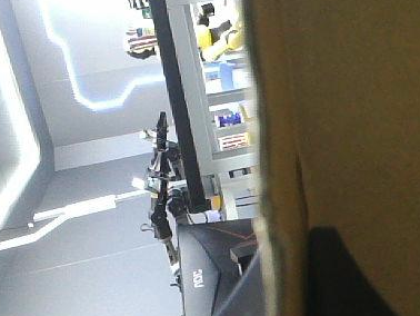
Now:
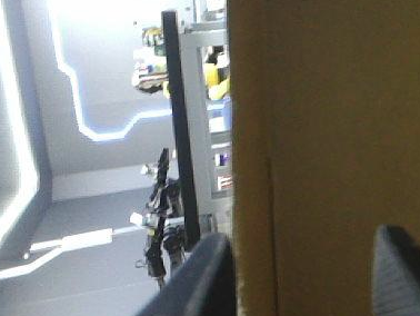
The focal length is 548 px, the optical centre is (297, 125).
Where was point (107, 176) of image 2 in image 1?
[107, 145]
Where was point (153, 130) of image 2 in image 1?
[150, 96]
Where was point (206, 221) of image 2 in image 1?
[208, 182]
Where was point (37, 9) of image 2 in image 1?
out of view
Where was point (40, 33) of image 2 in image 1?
[26, 4]
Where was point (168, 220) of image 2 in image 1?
[171, 183]
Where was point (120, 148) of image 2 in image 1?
[118, 116]
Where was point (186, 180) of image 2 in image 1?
[185, 143]
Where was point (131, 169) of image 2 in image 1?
[131, 136]
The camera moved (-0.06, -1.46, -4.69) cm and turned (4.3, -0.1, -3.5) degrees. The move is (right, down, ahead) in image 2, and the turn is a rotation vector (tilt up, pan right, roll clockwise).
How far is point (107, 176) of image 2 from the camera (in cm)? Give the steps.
Same point in image 1: (107, 145)
Lens distortion: small
With the camera's turn undone = (107, 145) rotated by (-4.3, 0.1, 3.5) degrees = (105, 175)
Disparity in x = 105 - 107 = -2 px, too small to triangulate
Estimated depth: about 535.7 cm
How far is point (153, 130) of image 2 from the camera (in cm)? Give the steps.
Same point in image 1: (150, 96)
Lens distortion: small
With the camera's turn undone = (150, 96) rotated by (-4.3, 0.1, 3.5) degrees = (152, 128)
Disparity in y = 128 - 130 = -2 px, too small to triangulate
Estimated depth: about 544.1 cm
